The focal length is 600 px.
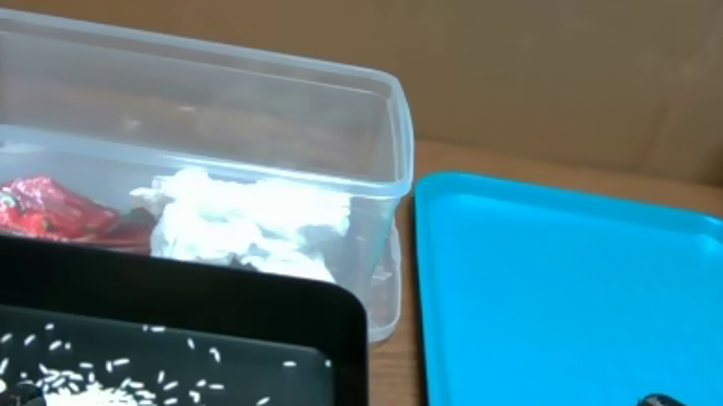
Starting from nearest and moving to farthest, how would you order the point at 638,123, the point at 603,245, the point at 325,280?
1. the point at 325,280
2. the point at 603,245
3. the point at 638,123

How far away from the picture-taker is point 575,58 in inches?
23.27

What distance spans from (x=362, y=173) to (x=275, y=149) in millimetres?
74

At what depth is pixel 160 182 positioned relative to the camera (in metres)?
0.300

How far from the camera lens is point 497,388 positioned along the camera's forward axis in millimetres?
339

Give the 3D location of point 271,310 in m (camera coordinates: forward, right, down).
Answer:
(0.326, -0.049, 0.058)

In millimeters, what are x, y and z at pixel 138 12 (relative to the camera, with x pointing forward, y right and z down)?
(576, -217, -185)

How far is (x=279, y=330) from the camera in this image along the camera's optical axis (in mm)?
331

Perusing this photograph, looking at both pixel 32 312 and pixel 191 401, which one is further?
pixel 32 312

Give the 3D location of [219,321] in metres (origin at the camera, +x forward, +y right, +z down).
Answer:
(0.329, -0.078, 0.065)

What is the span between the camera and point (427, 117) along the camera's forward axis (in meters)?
0.623

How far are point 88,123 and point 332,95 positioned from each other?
0.639 feet

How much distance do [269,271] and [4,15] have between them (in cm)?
27.8

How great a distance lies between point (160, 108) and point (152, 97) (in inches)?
0.40

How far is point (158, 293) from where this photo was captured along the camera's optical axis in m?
0.320

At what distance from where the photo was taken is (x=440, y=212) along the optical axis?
500mm

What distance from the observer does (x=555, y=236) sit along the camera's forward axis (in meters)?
0.497

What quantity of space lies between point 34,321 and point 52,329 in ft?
0.038

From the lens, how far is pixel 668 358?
0.387 meters

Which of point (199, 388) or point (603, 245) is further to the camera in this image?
point (603, 245)

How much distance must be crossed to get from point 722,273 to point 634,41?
23.1 centimetres

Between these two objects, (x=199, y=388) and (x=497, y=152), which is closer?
(x=199, y=388)

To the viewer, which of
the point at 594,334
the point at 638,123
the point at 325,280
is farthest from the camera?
the point at 638,123
